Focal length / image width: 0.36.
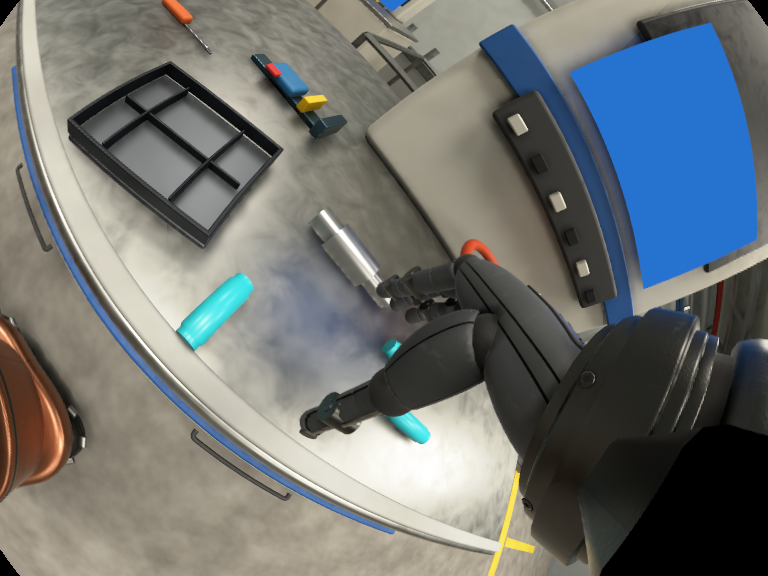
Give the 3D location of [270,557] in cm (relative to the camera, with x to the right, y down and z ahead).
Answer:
(-48.0, 113.9, 71.8)

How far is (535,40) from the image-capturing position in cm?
29.4

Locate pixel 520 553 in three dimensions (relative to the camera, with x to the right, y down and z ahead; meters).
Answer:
(1.803, 3.507, 2.177)

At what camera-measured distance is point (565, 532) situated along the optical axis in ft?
0.090

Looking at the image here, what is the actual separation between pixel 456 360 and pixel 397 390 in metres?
0.023

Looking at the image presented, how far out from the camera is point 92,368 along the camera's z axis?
54.9 centimetres

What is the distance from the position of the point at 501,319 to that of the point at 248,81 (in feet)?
1.780

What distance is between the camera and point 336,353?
0.348m

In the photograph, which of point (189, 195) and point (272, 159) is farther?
point (272, 159)

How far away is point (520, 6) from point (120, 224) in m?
5.157

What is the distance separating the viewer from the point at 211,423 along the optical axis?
0.214 meters

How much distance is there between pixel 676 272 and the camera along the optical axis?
0.377 metres

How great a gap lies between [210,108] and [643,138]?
0.708m

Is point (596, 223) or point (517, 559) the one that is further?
point (517, 559)

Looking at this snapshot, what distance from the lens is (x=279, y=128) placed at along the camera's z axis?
15.21 inches

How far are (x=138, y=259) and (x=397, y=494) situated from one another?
44.2 cm

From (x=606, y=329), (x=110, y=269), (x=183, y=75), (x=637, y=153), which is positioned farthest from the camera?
(x=637, y=153)

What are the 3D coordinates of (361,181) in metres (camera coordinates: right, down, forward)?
(-0.043, -0.202, 0.504)

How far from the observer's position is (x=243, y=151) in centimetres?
31.6

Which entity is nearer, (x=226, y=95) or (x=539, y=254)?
(x=226, y=95)

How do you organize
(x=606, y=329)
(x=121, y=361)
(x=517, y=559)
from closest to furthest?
(x=606, y=329)
(x=121, y=361)
(x=517, y=559)

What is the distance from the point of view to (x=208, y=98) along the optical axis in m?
0.268

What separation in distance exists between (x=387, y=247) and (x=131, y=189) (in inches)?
16.02
